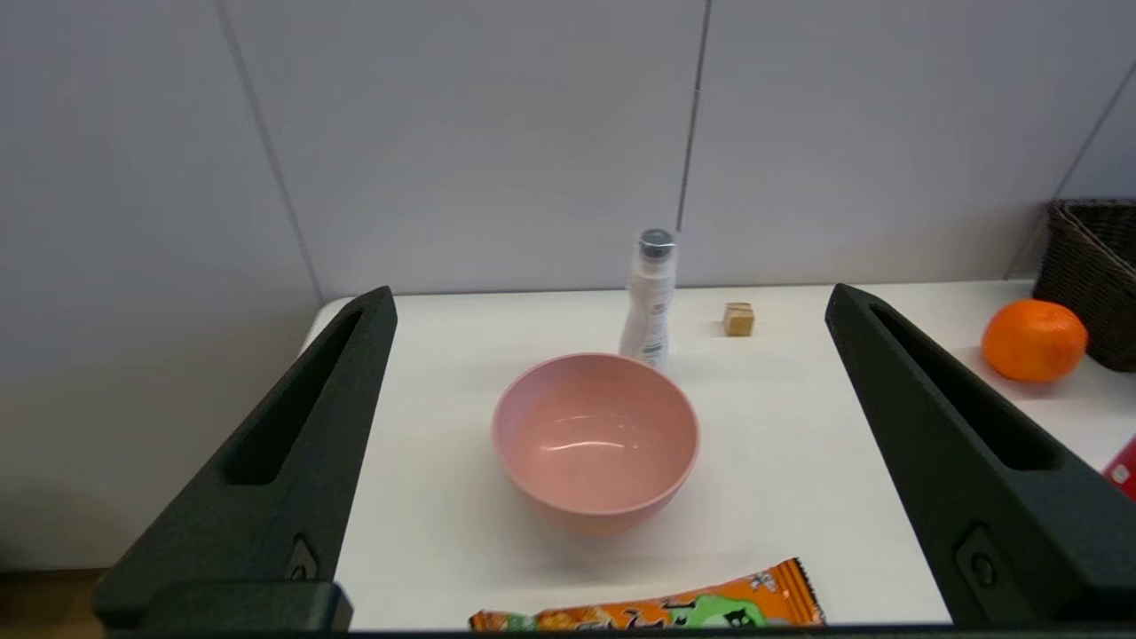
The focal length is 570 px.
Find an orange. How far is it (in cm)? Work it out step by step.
Pixel: (1035, 340)
Endpoints: (1026, 381), (1042, 301)
Span in pixels = √((1042 − 1026)² + (381 − 301)²) = 82 px
True span ≈ 7.5 cm
Distance from the camera = focal length × true span ÷ span in pixels = 570 × 7.5 ÷ 82 = 52.1 cm
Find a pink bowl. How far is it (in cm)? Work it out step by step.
Pixel: (593, 418)
Endpoints: (533, 499), (659, 373)
Span in pixels = √((659 − 533)² + (499 − 373)²) = 178 px
True span ≈ 13.7 cm
Distance from the camera = focal length × true span ÷ span in pixels = 570 × 13.7 ÷ 178 = 43.9 cm
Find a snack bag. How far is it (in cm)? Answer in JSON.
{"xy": [767, 597], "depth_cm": 35.9}
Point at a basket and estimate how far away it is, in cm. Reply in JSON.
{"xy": [1086, 278], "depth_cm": 56.2}
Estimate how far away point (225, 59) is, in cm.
49.3
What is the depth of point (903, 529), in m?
0.428
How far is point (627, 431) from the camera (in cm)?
47.3
